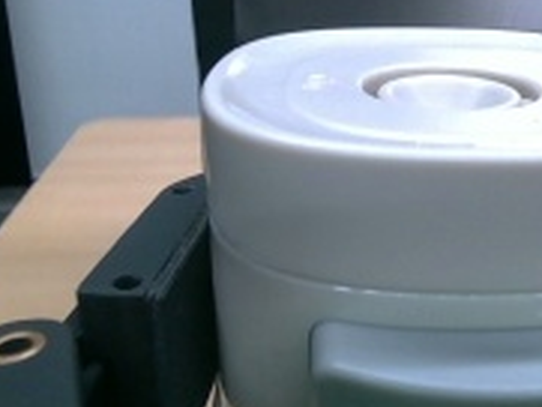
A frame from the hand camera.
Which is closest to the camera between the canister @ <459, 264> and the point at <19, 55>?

the canister @ <459, 264>

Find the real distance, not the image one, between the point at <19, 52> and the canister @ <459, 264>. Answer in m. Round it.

about 1.75 m

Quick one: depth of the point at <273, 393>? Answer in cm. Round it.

about 7 cm

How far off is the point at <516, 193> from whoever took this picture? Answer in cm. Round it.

about 6 cm

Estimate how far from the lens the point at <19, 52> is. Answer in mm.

about 1658 mm

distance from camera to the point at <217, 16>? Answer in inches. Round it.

about 9 in

